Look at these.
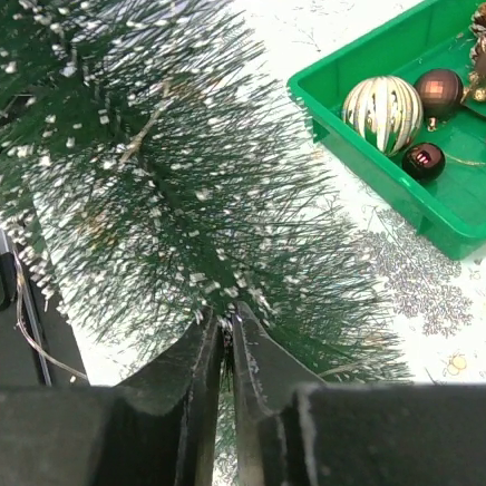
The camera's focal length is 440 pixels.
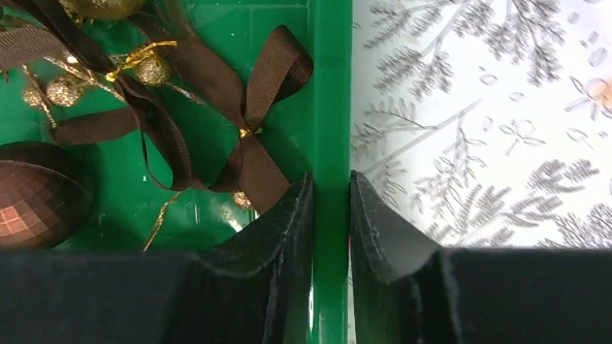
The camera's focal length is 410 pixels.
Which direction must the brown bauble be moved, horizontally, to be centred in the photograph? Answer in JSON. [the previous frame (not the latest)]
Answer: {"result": "left"}
